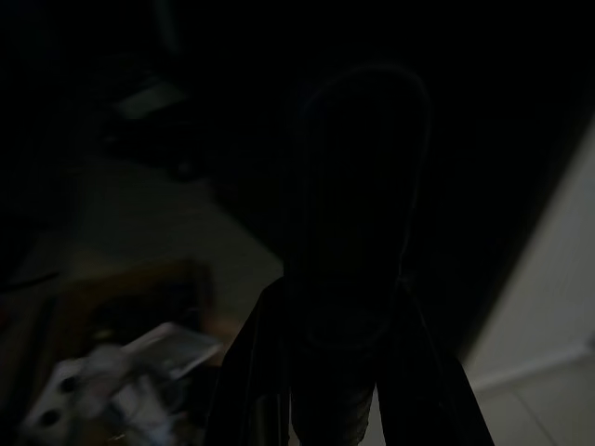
how far is it the surface at [6, 325] to the surface at [48, 420]
(a) 216 centimeters
(b) 76 centimeters
(c) 128 centimeters
(d) 45 centimeters

(d) 45 centimeters

For this image, is the camera closer to the surface at [556, 204] or not, when compared with the surface at [48, 420]?
(a) Yes
(b) No

(a) Yes

Could you check if the surface at [56, 403] is closer to the camera than 100 centimeters?
(a) No
(b) Yes

(b) Yes

Find the depth of the surface at [507, 395].
(a) 84 centimeters
(b) 38 centimeters
(c) 183 centimeters

(a) 84 centimeters

am i right that the surface at [6, 325] is further from camera than the surface at [482, 310]
(a) Yes
(b) No

(a) Yes

